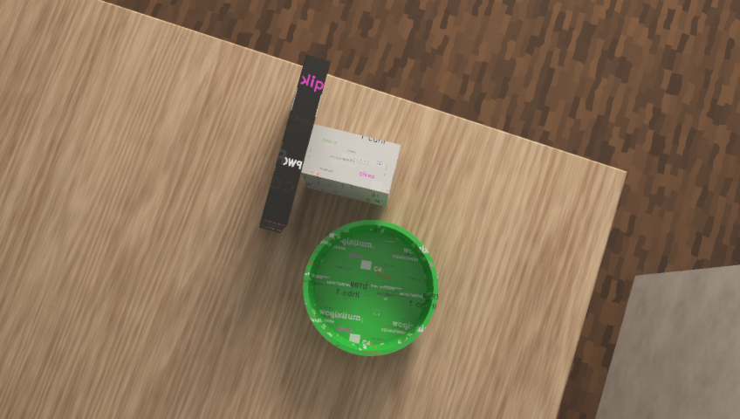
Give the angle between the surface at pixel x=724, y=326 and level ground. Around 90 degrees.
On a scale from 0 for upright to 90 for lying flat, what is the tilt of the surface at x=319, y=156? Around 90 degrees.
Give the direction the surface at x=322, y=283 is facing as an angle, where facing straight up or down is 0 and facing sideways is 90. Around 0 degrees.
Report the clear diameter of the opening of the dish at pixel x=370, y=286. Around 4.8in.
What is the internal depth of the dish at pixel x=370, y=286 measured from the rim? Around 1.6in.
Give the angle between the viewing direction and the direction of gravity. Around 8 degrees.
